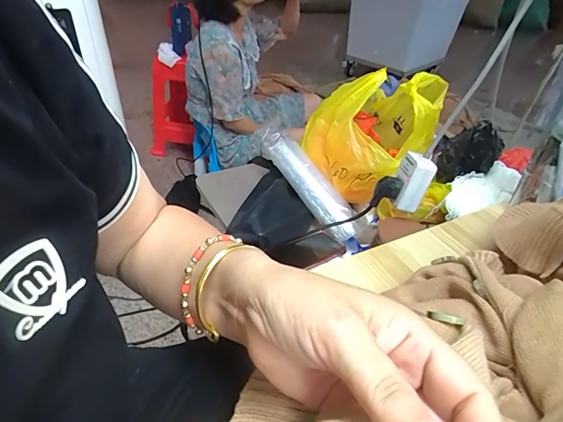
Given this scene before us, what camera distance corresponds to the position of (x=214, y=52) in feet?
3.976

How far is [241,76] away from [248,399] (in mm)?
1256

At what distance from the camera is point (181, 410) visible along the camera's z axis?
0.265 metres

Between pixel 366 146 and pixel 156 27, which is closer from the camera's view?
pixel 366 146

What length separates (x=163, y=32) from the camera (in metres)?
1.710

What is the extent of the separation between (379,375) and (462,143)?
0.622 metres

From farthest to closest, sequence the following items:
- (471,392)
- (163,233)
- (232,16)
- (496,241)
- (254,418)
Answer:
(232,16)
(496,241)
(163,233)
(254,418)
(471,392)

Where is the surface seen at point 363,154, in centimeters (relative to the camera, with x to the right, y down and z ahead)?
(16.0, -11.1, 71.7)

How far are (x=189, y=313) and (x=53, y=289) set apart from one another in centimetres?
10.2

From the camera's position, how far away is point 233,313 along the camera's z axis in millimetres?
208

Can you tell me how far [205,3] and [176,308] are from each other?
48.86 inches

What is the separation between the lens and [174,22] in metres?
1.680

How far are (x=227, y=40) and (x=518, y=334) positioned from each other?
1.180 metres

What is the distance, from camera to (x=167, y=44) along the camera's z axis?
67.78 inches

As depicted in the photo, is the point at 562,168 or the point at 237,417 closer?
the point at 237,417

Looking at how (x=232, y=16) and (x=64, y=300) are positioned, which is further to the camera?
(x=232, y=16)

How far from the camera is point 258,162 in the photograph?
0.987 m

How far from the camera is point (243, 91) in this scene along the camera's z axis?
135.6cm

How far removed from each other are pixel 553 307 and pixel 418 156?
0.329 meters

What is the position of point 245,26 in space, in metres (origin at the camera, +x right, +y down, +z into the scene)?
(-0.134, -0.690, 1.365)

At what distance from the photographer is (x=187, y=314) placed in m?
0.262

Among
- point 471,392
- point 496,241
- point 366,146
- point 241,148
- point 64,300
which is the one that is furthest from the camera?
point 241,148

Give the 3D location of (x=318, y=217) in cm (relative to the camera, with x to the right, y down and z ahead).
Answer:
(7.6, 1.3, 75.5)
